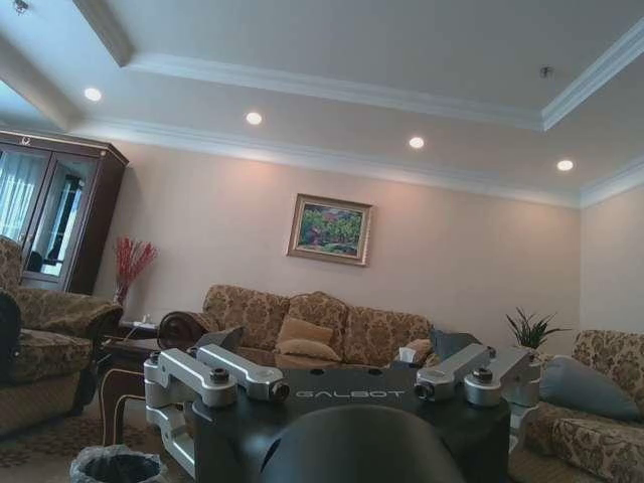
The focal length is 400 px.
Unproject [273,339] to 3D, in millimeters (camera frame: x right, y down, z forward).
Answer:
(-383, 821, 3404)

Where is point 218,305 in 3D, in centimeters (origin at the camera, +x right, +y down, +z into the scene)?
(-87.5, 53.9, 349.4)

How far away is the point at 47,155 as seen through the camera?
3604 mm

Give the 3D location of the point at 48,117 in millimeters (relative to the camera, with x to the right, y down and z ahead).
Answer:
(-2632, -1250, 3820)

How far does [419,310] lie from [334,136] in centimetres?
188.7

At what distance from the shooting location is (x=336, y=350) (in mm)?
3428

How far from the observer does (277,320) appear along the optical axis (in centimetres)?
347.5

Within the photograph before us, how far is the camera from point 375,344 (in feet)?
11.241

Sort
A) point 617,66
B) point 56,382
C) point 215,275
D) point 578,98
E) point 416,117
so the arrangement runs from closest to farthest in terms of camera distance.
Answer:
point 56,382 → point 617,66 → point 578,98 → point 416,117 → point 215,275

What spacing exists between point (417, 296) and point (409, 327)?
0.484 metres

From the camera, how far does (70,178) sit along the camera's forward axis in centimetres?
362.4

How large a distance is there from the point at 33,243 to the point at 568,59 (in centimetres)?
443.8

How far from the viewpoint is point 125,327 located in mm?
2929

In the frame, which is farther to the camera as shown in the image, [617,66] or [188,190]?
[188,190]

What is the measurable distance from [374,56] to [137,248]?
2.754 metres

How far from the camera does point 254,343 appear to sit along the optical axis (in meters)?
3.138

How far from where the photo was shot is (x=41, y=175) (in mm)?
3561

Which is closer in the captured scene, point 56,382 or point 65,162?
point 56,382

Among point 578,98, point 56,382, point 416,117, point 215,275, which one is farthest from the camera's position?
point 215,275

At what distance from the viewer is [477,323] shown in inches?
151.53

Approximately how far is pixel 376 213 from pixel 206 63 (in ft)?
6.855

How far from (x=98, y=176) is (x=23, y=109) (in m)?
1.045

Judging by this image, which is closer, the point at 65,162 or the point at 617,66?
the point at 617,66
